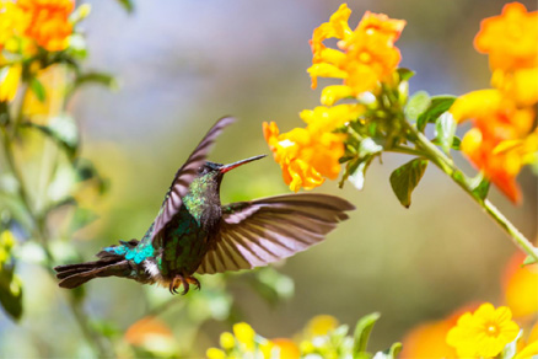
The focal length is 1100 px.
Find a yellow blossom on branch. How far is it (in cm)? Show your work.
Pixel: (356, 51)
Endpoints: (308, 69), (398, 37)
Size in the image = √((398 − 308)² + (69 − 37)²) = 96 px
Physical size ≈ 2.9 cm
Depth = focal length × physical size / size in the image = 1100 × 2.9 / 96 = 33.2 cm
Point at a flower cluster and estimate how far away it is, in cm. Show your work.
Pixel: (332, 119)
Endpoints: (290, 188), (378, 14)
Size in the image = √((378 − 290)² + (188 − 14)²) = 195 px
Physical size ≈ 6.0 cm
Depth = focal length × physical size / size in the image = 1100 × 6.0 / 195 = 33.8 cm
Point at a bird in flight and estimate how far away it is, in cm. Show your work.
Pixel: (211, 230)
Endpoints: (54, 269), (349, 203)
Size in the image = √((349 − 54)² + (269 − 203)²) = 302 px
Physical size ≈ 9.9 cm
Depth = focal length × physical size / size in the image = 1100 × 9.9 / 302 = 36.1 cm
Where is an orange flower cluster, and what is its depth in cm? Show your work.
Pixel: (311, 145)
Endpoints: (283, 173), (359, 105)
Size in the image = √((359 − 283)² + (173 − 105)²) = 102 px
Physical size ≈ 3.2 cm
Depth = focal length × physical size / size in the image = 1100 × 3.2 / 102 = 34.5 cm
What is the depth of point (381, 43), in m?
0.327
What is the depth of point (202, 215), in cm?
36.0
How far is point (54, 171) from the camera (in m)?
0.522
